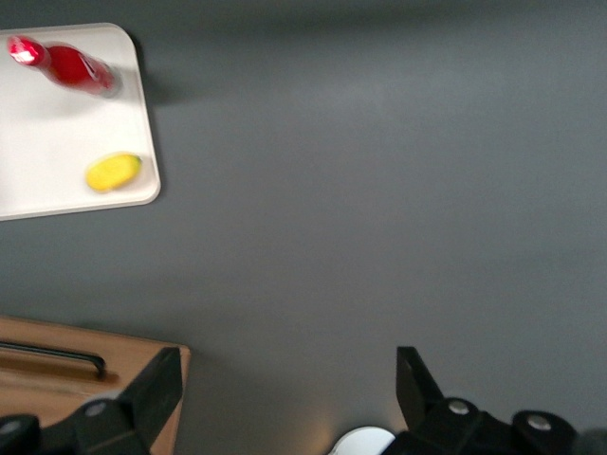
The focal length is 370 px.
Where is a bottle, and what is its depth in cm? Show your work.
Location: (70, 68)
Edge pixels: (54, 82), (71, 46)
Apparent size = √((71 − 54)² + (82 − 46)²) = 40 px
True size ≈ 4.7 cm
Distance from the camera = focal length × true size ÷ apparent size = 370 × 4.7 ÷ 40 = 43.5 cm
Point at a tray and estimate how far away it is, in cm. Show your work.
Location: (58, 128)
Edge pixels: (68, 26), (80, 211)
Apparent size = √((80 − 68)² + (211 − 26)²) = 185 px
True size ≈ 27.6 cm
Distance from the camera = focal length × true size ÷ apparent size = 370 × 27.6 ÷ 185 = 55.2 cm
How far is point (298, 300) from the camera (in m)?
0.663
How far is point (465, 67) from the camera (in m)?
0.606
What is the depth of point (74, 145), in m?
0.569
